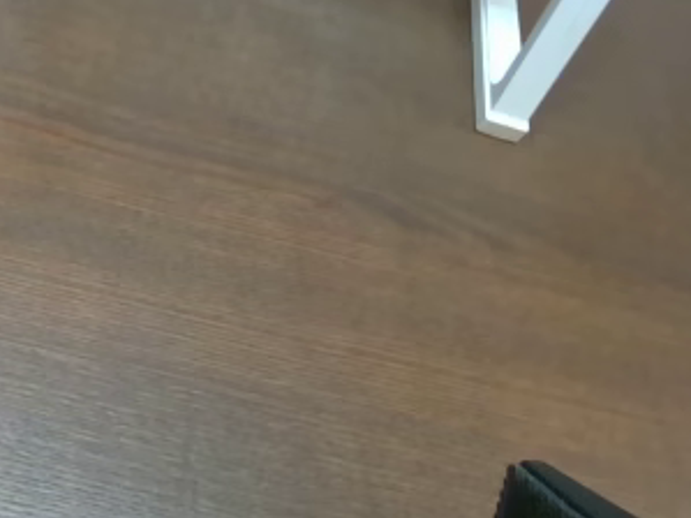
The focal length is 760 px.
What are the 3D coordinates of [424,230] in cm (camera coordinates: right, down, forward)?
(3.6, -1.4, 38.8)

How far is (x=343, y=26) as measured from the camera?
17.52 inches

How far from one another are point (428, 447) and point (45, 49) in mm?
257

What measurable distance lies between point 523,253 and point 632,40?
222 mm

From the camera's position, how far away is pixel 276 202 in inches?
14.19

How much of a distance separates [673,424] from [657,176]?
157 mm

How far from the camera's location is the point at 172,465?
278 mm

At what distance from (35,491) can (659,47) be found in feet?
1.605

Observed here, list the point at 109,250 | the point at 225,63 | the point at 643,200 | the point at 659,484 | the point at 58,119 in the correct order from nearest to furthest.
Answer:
the point at 109,250
the point at 58,119
the point at 659,484
the point at 225,63
the point at 643,200

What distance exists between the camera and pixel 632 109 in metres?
0.504

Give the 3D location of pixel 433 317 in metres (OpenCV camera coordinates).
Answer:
(0.038, 0.027, 0.362)

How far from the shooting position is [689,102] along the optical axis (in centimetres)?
53.1

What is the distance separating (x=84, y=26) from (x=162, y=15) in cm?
4.5

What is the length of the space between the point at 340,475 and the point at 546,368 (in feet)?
0.395

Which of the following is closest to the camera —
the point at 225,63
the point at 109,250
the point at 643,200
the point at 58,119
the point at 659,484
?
the point at 109,250

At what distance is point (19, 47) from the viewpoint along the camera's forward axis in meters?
0.347

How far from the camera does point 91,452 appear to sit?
0.268 meters

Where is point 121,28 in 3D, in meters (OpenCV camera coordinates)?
(-0.116, -0.121, 0.379)

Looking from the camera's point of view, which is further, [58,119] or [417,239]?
[417,239]

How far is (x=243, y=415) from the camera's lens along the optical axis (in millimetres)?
300

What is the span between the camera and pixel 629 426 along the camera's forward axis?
0.375 meters

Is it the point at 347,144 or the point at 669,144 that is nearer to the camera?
the point at 347,144

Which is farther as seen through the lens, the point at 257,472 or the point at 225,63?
the point at 225,63
